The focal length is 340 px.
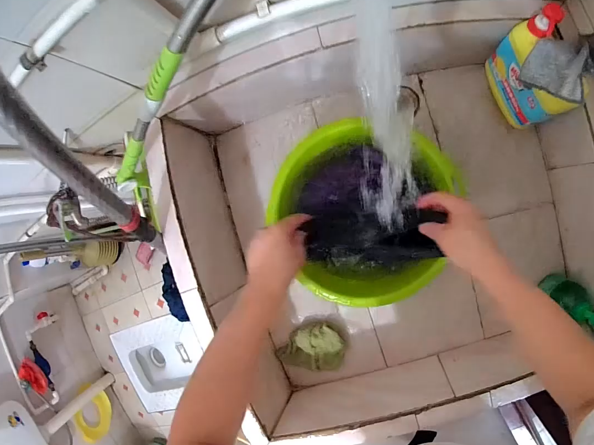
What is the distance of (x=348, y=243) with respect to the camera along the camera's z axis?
0.467 metres

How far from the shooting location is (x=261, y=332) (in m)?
0.381

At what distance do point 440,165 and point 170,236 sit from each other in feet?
1.331

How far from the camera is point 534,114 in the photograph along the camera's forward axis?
0.413m

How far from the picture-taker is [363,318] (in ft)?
1.919

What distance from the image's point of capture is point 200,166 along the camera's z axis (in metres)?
0.565

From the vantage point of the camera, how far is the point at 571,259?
463mm

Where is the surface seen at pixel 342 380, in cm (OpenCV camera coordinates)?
(7.5, 30.0, 59.4)

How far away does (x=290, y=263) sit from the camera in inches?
16.31

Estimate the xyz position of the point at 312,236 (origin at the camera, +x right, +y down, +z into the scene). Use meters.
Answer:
(0.022, 0.021, 0.497)

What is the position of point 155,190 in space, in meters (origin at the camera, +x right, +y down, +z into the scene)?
(-0.217, -0.053, 0.482)

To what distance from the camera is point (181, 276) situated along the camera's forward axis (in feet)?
1.556

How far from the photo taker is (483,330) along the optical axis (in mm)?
540

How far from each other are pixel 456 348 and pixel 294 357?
0.307 metres
